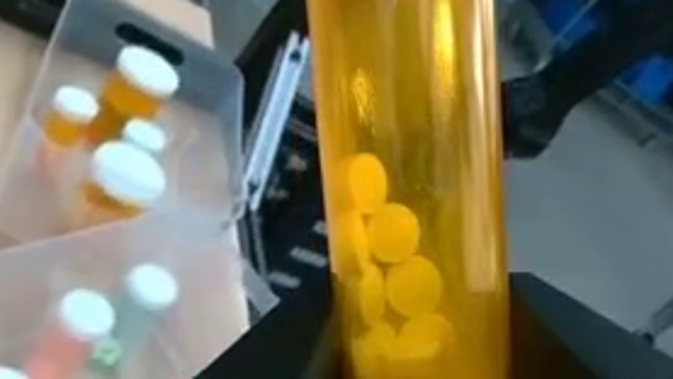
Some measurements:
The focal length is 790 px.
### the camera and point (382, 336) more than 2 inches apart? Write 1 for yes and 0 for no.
1

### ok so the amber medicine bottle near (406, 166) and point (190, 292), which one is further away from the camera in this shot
Point (190, 292) is further.

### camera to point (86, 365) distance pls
The depth is 44.1 centimetres.

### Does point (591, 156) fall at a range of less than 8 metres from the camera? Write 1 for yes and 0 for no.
1

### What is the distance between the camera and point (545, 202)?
It's 363.1 centimetres away.

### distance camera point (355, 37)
9.3 centimetres or so.

